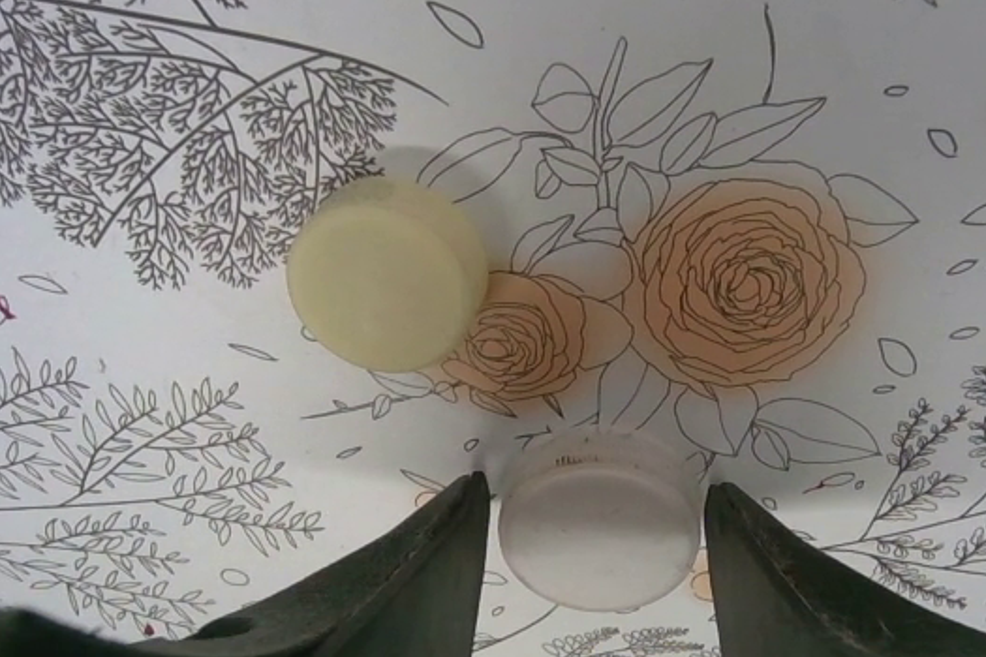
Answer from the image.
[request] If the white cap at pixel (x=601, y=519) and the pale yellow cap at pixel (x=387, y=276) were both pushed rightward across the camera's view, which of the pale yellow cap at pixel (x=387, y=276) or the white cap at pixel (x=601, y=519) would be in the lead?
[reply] the white cap
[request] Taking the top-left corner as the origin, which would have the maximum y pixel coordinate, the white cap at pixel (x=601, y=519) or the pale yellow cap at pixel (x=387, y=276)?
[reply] the white cap
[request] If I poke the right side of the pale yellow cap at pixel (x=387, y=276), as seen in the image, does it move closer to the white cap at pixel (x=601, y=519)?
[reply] no
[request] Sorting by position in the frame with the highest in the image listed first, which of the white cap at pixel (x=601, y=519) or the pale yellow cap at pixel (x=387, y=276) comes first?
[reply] the pale yellow cap
